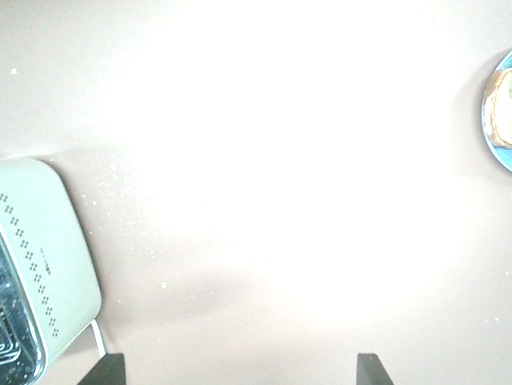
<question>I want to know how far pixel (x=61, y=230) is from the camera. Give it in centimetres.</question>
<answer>50.5 cm.</answer>
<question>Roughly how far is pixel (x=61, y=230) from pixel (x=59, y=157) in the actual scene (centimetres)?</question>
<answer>11.4 cm.</answer>
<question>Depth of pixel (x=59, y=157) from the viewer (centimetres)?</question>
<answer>55.8 cm.</answer>
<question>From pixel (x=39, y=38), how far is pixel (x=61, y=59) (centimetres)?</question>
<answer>3.8 cm.</answer>
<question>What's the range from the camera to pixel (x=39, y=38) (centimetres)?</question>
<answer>53.7 cm.</answer>
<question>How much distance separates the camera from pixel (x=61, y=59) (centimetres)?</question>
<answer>54.1 cm.</answer>
